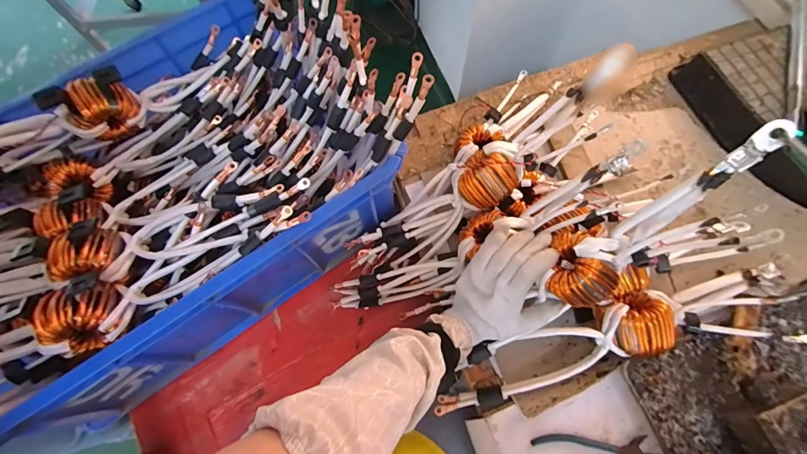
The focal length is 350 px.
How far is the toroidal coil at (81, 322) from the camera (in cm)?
40.8
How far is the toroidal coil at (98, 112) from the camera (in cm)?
51.3
